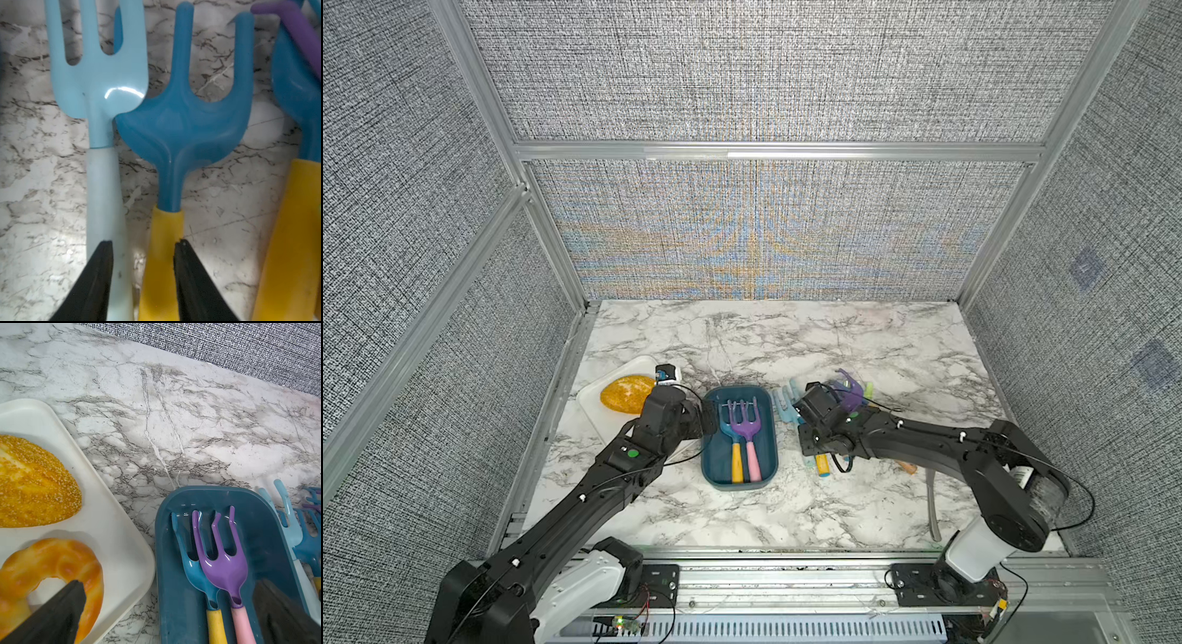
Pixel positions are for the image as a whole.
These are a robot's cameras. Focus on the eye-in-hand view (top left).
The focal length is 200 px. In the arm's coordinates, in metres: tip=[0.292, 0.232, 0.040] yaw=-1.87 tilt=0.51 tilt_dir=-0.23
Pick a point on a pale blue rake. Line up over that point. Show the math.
Pale blue rake: pixel (100, 75)
Spot straight below the gripper: (146, 227)
Offset right in the picture ≈ -0.026 m
Offset up in the picture ≈ 0.083 m
Picture right, in the arm's axes = (cos(yaw), sin(yaw)) = (cos(-1.87), sin(-1.87)) = (-0.295, -0.956)
Picture up, in the arm's axes = (-sin(yaw), cos(yaw)) = (0.956, -0.295)
Move = offset right × picture right + offset up × picture up = -0.026 × (-0.295, -0.956) + 0.083 × (0.956, -0.295) = (0.087, 0.000) m
Target = tip + move = (0.292, 0.232) + (0.087, 0.000) = (0.379, 0.232) m
Length of the move = √(0.087² + 0.000²) = 0.087 m
Lined up already (within 0.02 m)? 0.087 ≥ 0.02, so no
